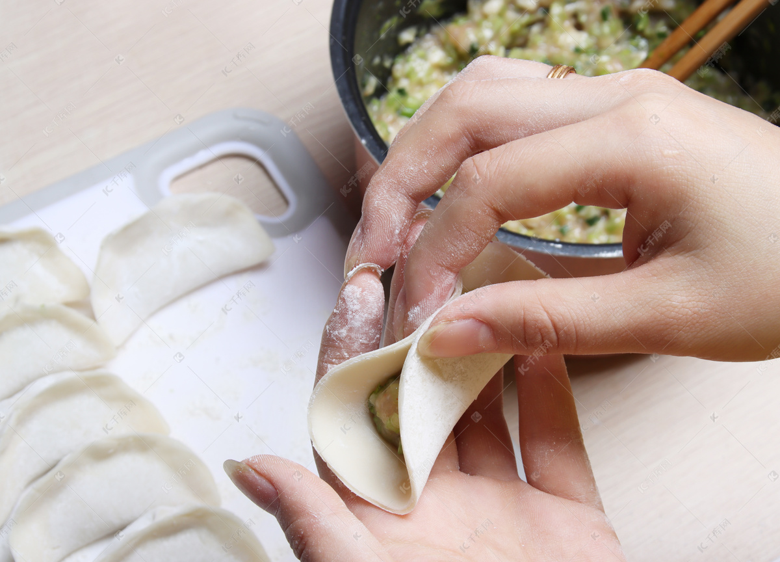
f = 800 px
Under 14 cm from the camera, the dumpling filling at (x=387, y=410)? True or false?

False

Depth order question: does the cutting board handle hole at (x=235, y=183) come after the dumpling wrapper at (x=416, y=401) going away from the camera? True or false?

True

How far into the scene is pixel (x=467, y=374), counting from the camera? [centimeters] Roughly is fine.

Its depth is about 21 cm.

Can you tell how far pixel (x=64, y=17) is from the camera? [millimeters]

Roughly 316 mm.

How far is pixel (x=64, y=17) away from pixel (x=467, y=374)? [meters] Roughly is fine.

Straight line: 0.22 m.

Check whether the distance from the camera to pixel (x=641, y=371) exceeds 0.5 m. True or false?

False

